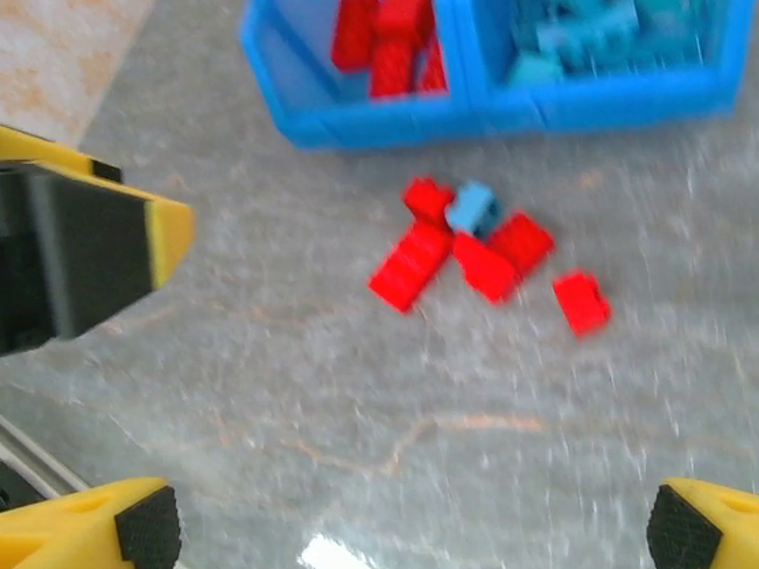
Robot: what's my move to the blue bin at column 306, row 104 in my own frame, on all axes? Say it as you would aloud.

three inches to the left, one inch up, fifteen inches forward

